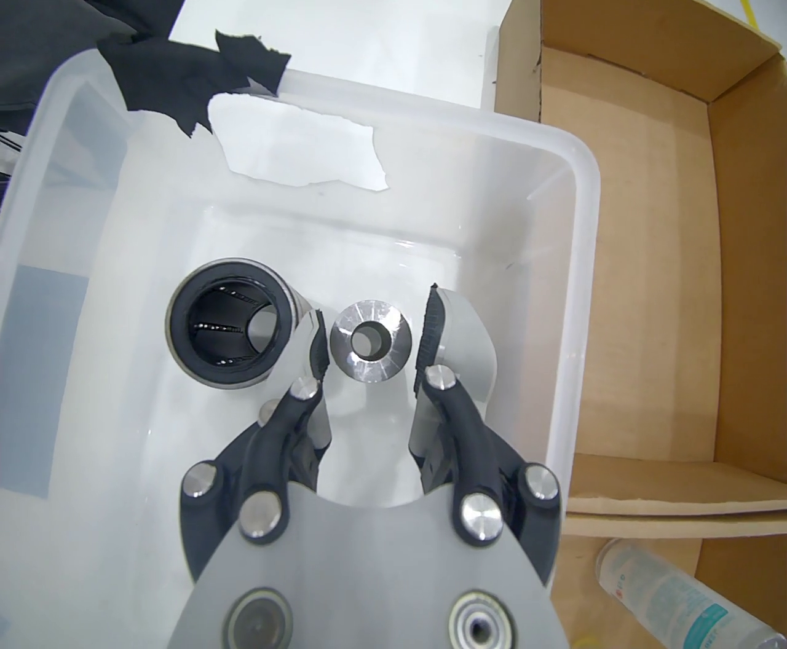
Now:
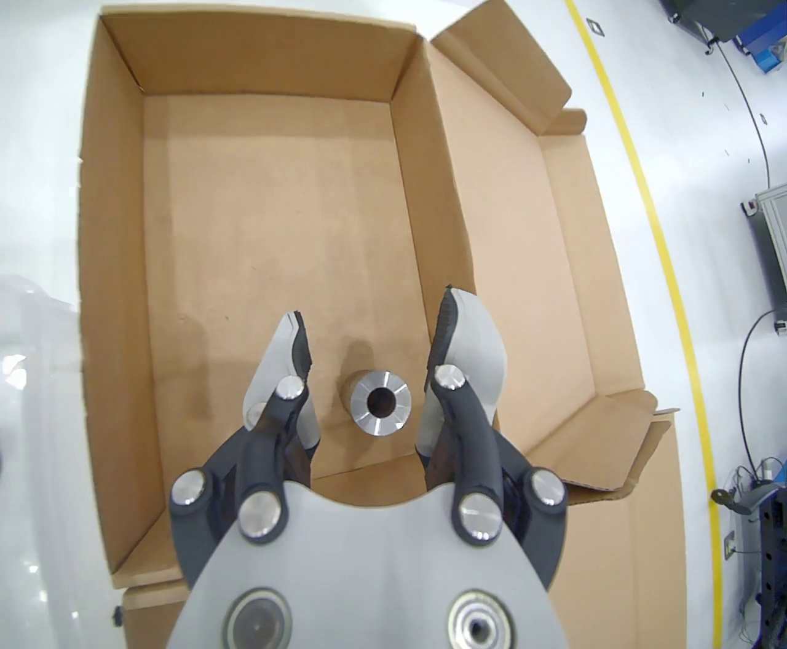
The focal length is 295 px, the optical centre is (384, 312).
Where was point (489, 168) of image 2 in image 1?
out of view
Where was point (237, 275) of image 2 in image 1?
hidden
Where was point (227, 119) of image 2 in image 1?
[574, 77]
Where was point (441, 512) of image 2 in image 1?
on the gripper
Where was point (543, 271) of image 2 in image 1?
out of view
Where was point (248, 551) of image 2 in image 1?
on the gripper
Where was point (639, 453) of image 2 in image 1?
out of view
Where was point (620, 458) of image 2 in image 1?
out of view
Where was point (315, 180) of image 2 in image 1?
[644, 156]
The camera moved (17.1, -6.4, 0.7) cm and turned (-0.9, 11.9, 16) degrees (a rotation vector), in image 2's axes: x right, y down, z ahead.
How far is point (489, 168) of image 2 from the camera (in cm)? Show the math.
Match in image 1: out of view, so can't triangulate
Depth by eye ≈ 22.8 cm
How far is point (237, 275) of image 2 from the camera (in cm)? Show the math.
Match in image 1: hidden, so can't triangulate
Depth by eye ≈ 21.4 cm
